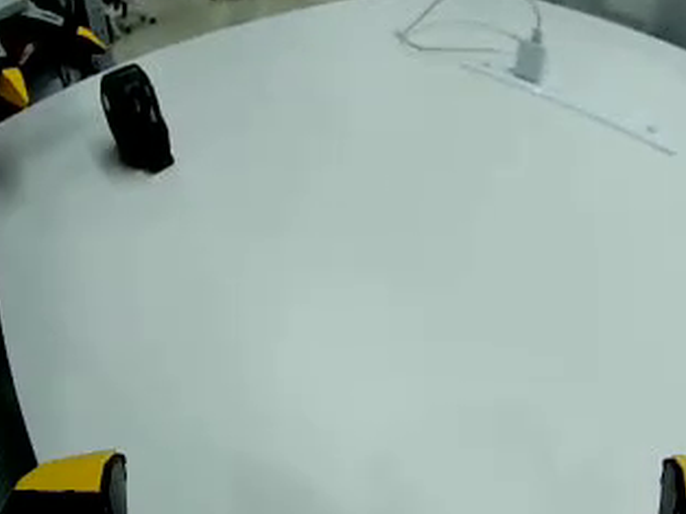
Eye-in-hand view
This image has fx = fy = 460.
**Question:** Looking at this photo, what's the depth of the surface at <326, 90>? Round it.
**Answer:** 46 centimeters

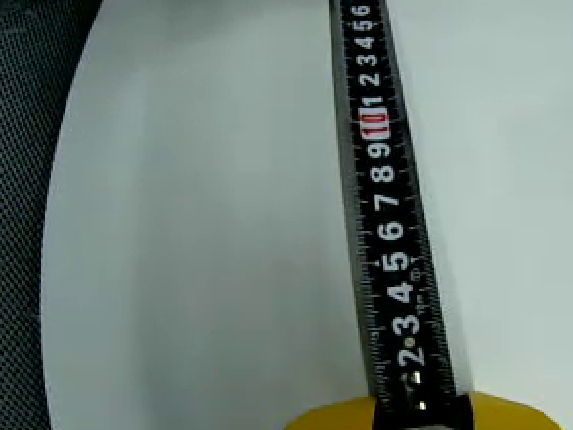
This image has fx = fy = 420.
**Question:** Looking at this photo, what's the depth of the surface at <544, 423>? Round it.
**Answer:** 7 centimeters

